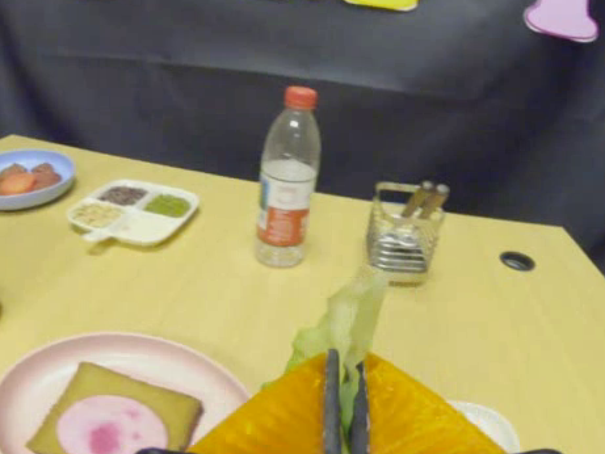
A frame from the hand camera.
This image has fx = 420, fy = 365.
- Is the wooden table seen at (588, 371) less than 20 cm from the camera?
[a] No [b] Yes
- a
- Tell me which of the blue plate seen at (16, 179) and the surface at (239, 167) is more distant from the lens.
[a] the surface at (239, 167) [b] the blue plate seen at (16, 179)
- a
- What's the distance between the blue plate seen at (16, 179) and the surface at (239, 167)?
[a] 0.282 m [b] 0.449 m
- b
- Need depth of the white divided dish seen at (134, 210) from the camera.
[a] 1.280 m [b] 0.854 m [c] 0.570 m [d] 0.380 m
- c
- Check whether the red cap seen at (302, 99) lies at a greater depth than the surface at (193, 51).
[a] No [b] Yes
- a
